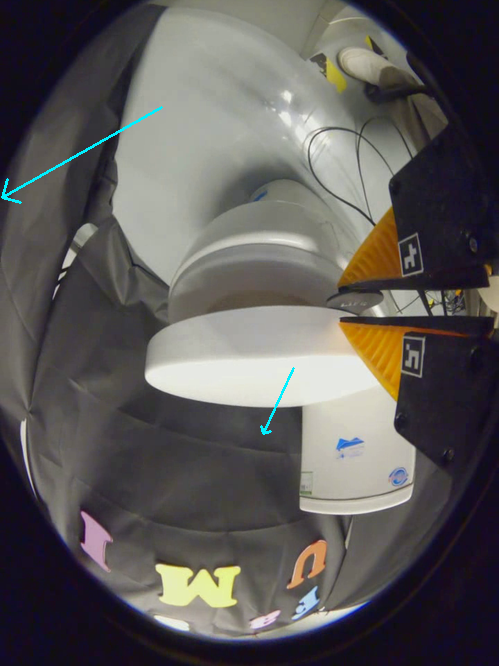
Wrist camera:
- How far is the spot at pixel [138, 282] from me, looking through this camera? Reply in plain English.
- About 0.848 metres.
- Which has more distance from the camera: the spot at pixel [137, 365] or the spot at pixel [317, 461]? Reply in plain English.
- I think the spot at pixel [137, 365].
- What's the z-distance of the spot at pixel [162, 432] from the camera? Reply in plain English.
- Around 0.799 metres.
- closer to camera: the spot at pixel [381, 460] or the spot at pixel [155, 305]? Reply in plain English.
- The spot at pixel [381, 460], it seems.
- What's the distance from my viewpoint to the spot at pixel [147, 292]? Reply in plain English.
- The depth is 0.906 metres.
